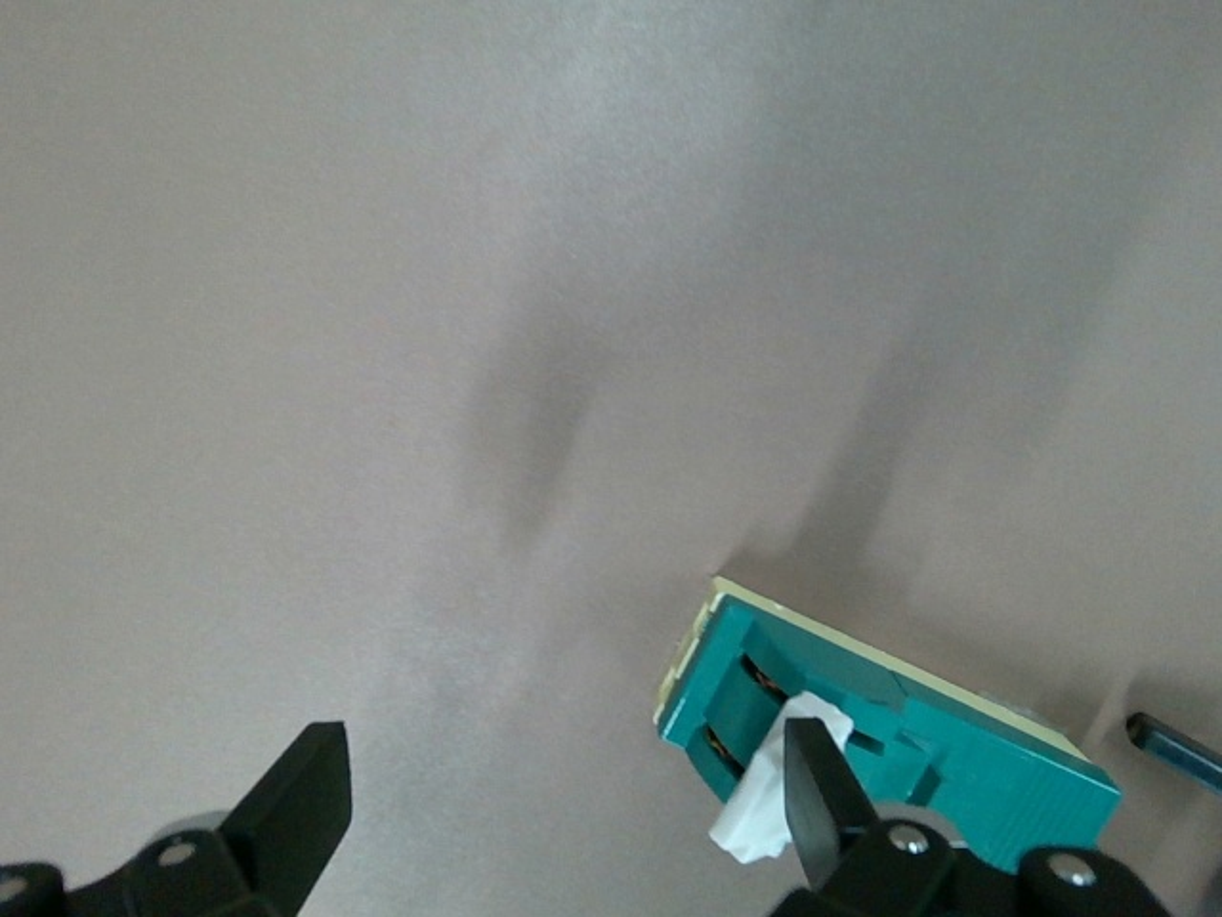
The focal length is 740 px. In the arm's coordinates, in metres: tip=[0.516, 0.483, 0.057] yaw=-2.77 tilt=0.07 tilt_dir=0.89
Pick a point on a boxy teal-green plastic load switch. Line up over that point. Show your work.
Boxy teal-green plastic load switch: pixel (936, 746)
Going straight down, the gripper lands at: (590, 630)
Error right in the picture ≈ 0.092 m
Error up in the picture ≈ -0.019 m
Picture right, in the arm's axes = (cos(yaw), sin(yaw)) = (cos(-2.77), sin(-2.77)) = (-0.932, -0.363)
Picture up, in the arm's axes = (-sin(yaw), cos(yaw)) = (0.363, -0.932)
Move = error right × picture right + error up × picture up = 0.092 × (-0.932, -0.363) + (-0.019) × (0.363, -0.932) = (-0.093, -0.016) m
Goal = tip + move = (0.516, 0.483) + (-0.093, -0.016) = (0.423, 0.467) m
Distance to move = √((-0.093)² + (-0.016)²) = 0.094 m
Lined up before the move (within 0.02 m)? 0.094 ≥ 0.02, so no
